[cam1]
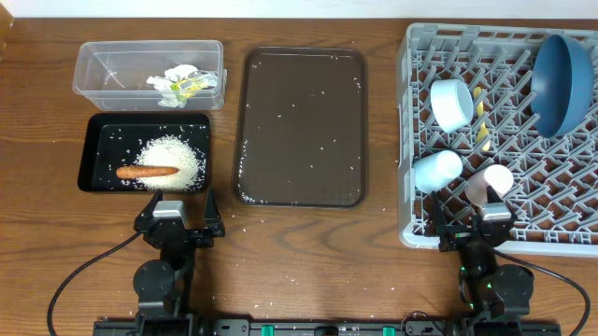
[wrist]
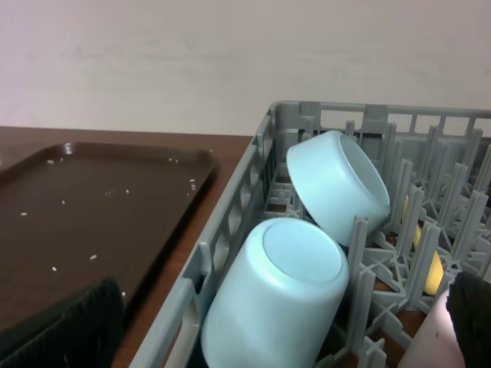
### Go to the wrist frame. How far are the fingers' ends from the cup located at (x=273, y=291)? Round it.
6 cm

